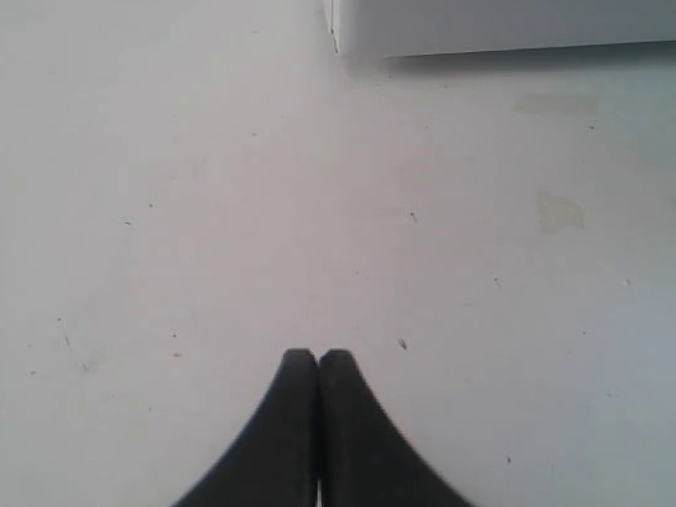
(1) Is pixel <292, 273> further away from the camera than pixel <323, 392>? Reply YES or NO.
Solution: YES
(2) Could you check which is nearer to the camera, pixel <506, 252> or pixel <670, 461>?
Solution: pixel <670, 461>
(3) Depth of pixel <254, 318> from the viewer?
Solution: 262 mm
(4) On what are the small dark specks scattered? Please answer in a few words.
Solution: On a pale, flat surface
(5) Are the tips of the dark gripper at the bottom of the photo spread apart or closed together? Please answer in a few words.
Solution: Closed together
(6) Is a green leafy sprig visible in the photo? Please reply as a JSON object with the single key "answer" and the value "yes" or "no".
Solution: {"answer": "no"}
(7) Camera distance of the point located at <337, 17>?
Solution: 367 mm
